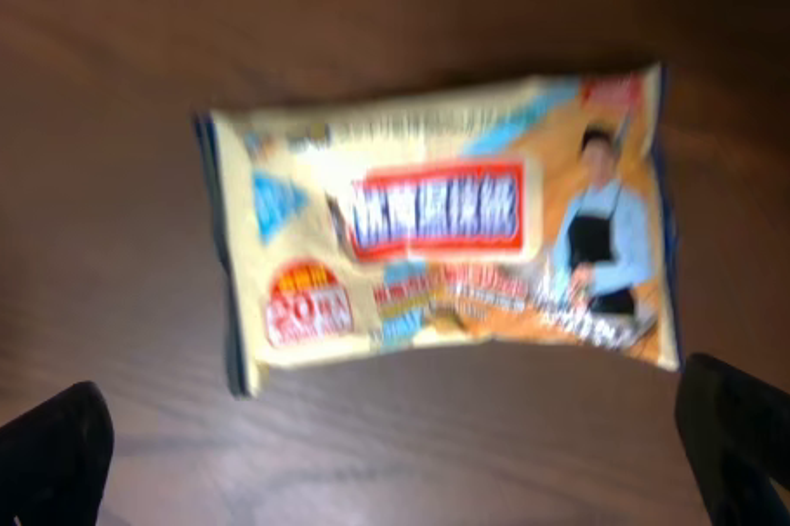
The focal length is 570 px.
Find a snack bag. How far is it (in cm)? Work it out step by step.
Pixel: (440, 219)
Endpoints: (219, 248), (667, 217)
Span in pixels = √((667 − 219)² + (248 − 217)²) = 449 px
Actual span ≈ 21.4 cm
Distance = focal length × actual span ÷ span in pixels = 570 × 21.4 ÷ 449 = 27.2 cm
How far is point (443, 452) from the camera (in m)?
0.29
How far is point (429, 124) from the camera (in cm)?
25.2
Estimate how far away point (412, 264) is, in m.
0.26
